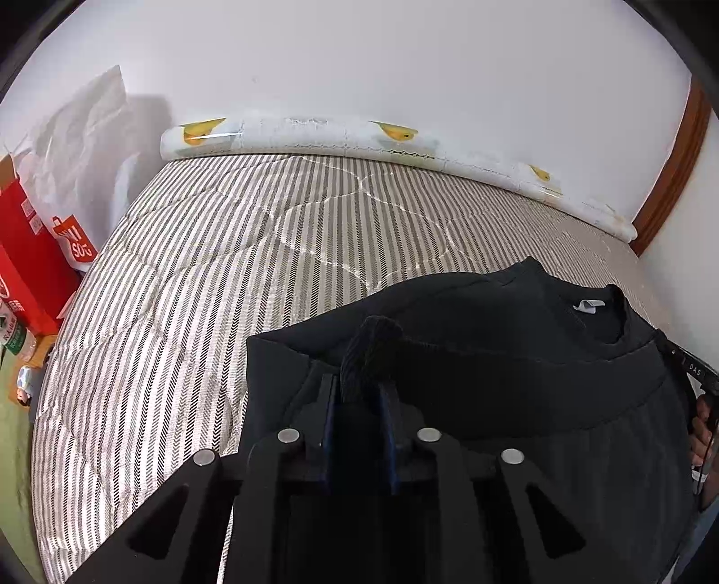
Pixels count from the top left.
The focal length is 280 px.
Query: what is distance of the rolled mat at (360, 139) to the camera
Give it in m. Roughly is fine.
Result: 0.28 meters
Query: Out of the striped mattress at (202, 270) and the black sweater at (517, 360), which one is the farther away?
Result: The striped mattress
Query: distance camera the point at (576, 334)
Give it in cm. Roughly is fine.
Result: 17 centimeters
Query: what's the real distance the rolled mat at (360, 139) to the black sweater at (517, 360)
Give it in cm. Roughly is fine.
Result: 28 centimeters
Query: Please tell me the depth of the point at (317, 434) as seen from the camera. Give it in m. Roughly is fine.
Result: 0.08 meters
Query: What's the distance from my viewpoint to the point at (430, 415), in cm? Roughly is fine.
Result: 13 centimeters
